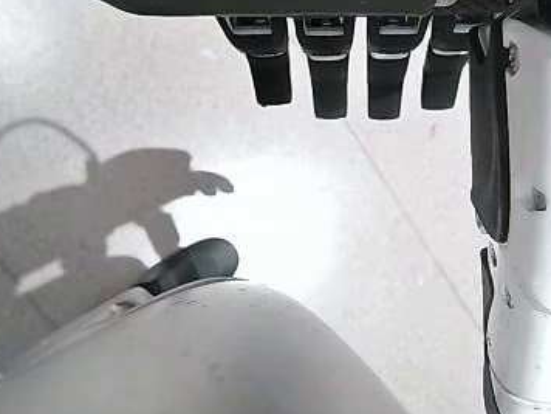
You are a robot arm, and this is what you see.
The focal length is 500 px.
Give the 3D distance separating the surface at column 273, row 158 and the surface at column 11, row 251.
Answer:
0.324 m
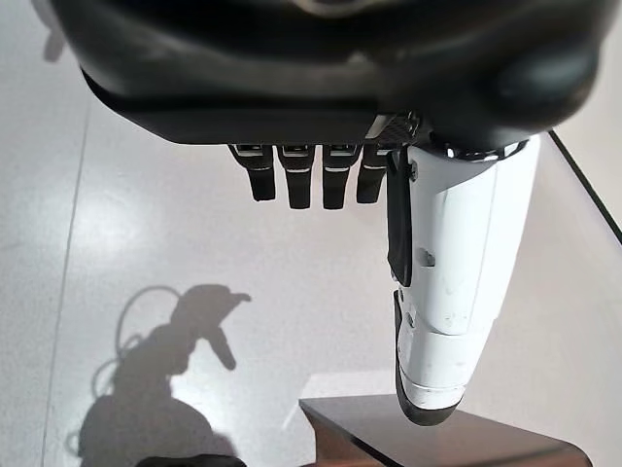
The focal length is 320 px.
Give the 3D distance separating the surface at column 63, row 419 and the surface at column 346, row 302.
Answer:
0.530 m
